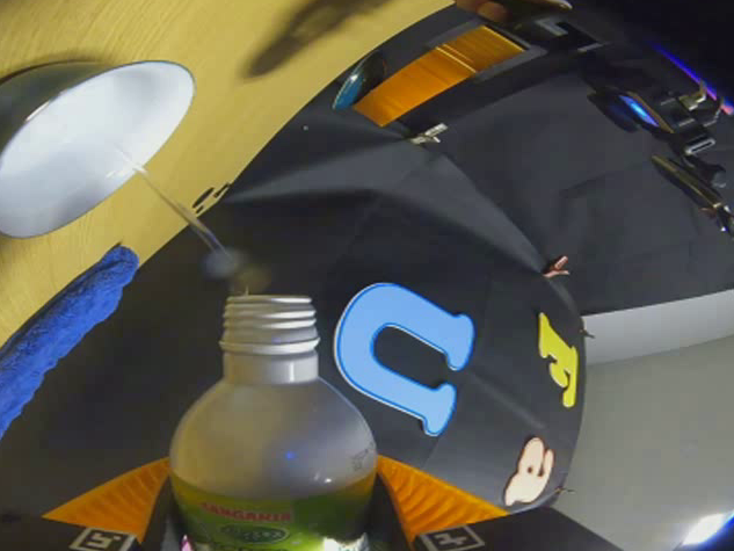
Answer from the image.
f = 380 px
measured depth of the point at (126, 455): 344 mm
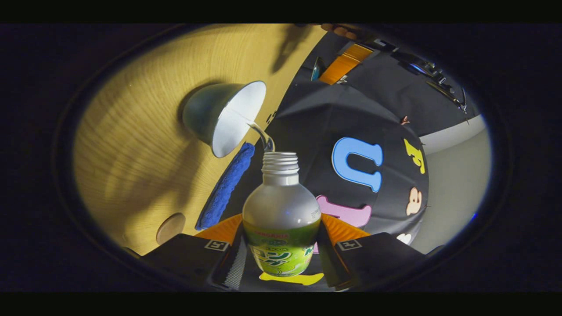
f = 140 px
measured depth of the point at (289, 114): 641 mm
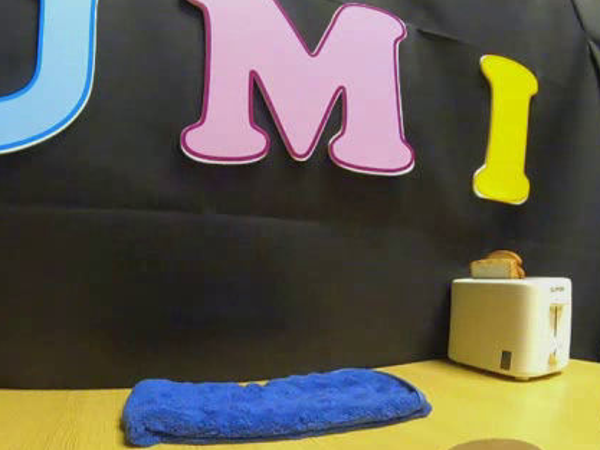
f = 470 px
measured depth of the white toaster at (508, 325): 659 mm
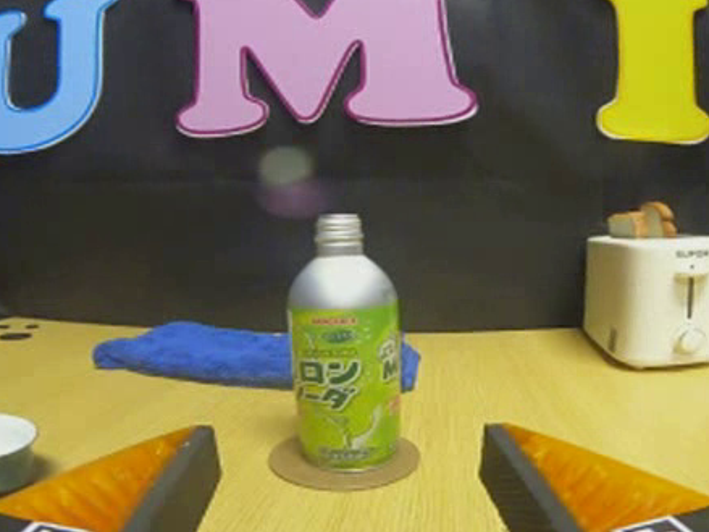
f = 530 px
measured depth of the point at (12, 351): 556 mm
